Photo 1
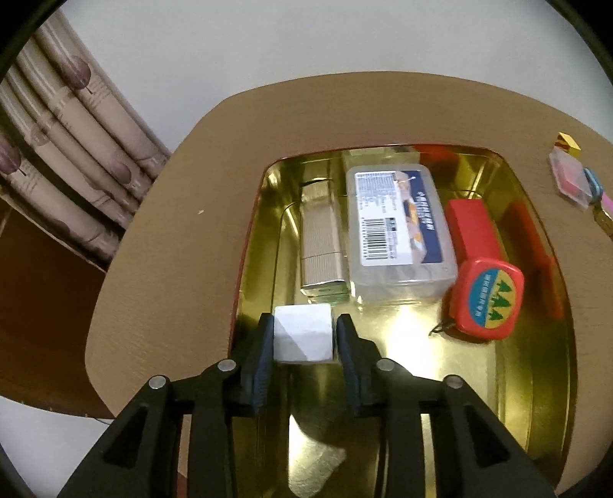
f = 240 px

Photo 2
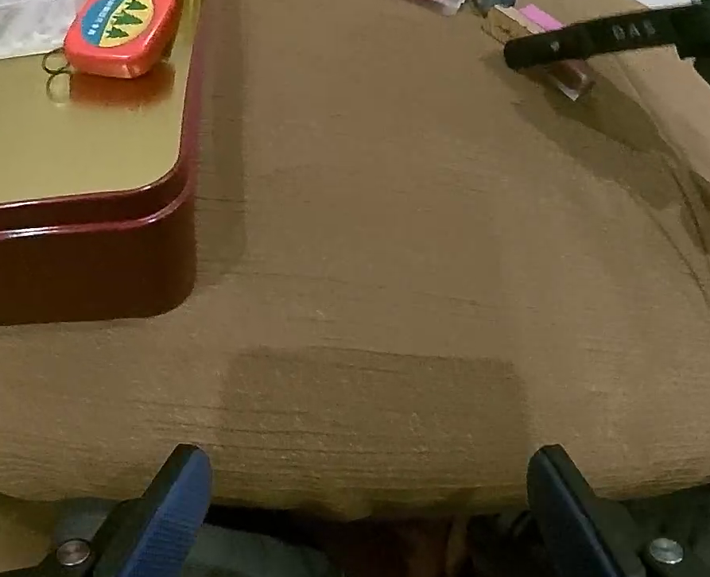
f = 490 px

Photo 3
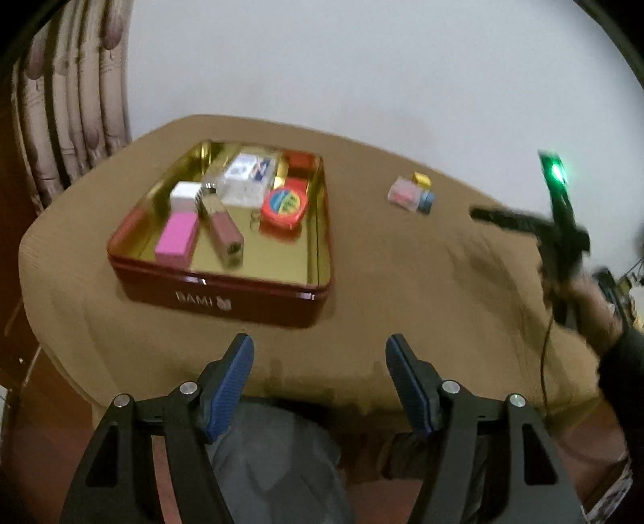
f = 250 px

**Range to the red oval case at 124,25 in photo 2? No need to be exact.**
~17cm

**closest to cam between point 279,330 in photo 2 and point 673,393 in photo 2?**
point 279,330 in photo 2

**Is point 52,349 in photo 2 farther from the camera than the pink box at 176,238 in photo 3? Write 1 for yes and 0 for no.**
0

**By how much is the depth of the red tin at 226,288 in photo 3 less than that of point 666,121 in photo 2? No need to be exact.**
16cm

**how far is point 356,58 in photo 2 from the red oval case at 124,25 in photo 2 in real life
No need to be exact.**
~13cm

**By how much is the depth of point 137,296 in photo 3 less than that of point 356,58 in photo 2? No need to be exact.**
7cm

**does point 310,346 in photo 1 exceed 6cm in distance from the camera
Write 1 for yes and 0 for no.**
1

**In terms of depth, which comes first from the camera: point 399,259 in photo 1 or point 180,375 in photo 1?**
point 399,259 in photo 1

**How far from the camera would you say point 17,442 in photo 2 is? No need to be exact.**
~12cm

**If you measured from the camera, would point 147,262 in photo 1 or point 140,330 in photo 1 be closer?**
point 140,330 in photo 1

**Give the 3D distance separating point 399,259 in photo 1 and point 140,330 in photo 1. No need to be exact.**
~25cm

